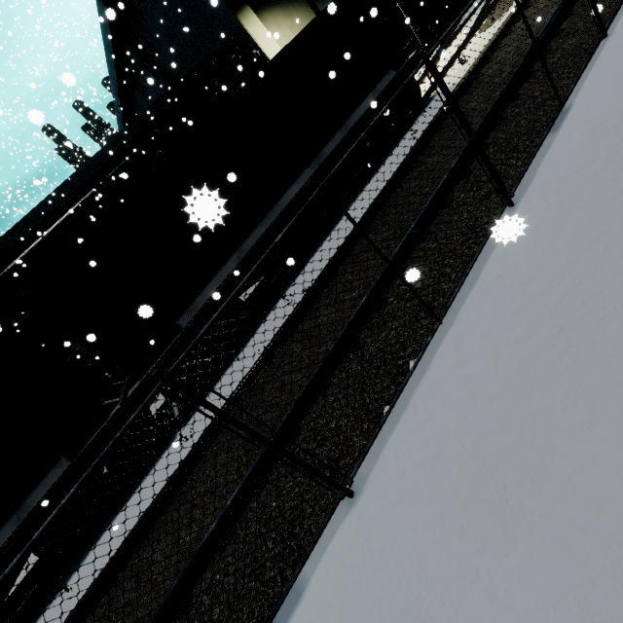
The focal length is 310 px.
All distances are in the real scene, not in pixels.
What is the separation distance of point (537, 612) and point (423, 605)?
0.68 m

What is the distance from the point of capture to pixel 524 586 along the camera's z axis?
1979 mm

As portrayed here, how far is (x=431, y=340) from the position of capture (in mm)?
3646

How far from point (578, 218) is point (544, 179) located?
35.7 inches

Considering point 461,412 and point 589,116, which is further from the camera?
point 589,116

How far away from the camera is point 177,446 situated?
6445 mm

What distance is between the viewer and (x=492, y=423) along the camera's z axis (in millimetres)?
2824

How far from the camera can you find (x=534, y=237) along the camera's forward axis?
3727 mm

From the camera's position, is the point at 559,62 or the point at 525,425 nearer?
the point at 525,425

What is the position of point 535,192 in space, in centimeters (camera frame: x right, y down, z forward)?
(295, -157, 410)

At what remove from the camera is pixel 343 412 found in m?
3.80

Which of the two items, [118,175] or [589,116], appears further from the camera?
[118,175]

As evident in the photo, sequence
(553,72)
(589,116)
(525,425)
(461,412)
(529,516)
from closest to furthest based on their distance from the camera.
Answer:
(529,516) → (525,425) → (461,412) → (589,116) → (553,72)

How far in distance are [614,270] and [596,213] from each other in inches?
34.7

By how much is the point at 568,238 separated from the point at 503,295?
0.99m

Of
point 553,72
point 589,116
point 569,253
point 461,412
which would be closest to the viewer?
point 461,412

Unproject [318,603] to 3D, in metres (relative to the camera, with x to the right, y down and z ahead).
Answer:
(0.06, 2.46, 2.63)

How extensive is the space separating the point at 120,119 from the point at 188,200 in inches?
1541

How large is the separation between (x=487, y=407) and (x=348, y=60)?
10.3 m

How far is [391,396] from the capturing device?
138 inches

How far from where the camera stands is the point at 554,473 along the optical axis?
2371mm

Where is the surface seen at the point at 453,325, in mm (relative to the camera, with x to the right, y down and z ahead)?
(1634, 163, 3594)

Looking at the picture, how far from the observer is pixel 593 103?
4371mm
